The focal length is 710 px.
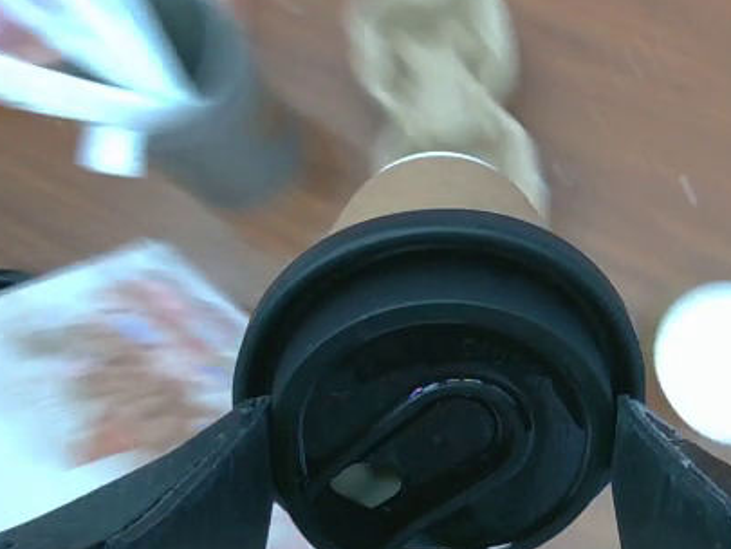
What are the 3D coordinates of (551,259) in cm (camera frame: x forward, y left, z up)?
(13.1, -3.5, 0.3)

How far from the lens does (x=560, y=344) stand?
0.408 feet

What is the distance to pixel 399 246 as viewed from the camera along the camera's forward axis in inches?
5.23

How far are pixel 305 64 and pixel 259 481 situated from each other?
518 millimetres

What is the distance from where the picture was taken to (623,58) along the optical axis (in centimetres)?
54.7

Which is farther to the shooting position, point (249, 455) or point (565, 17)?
point (565, 17)

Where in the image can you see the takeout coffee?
(441,409)

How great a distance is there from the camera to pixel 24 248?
0.61m

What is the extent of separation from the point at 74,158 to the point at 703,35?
0.52m

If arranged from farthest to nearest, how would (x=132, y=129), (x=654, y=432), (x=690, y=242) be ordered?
(x=690, y=242), (x=132, y=129), (x=654, y=432)

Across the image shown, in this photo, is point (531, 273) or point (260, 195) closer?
point (531, 273)

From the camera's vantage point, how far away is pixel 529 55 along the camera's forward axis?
562 millimetres

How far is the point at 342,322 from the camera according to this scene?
0.416 ft

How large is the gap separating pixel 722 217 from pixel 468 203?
0.43 meters

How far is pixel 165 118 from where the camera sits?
1.372 ft

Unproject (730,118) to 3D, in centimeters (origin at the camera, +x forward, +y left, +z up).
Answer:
(52.0, -27.9, 12.0)

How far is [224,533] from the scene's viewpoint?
10.4 cm

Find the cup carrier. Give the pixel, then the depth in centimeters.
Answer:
(428, 29), 54.5 centimeters
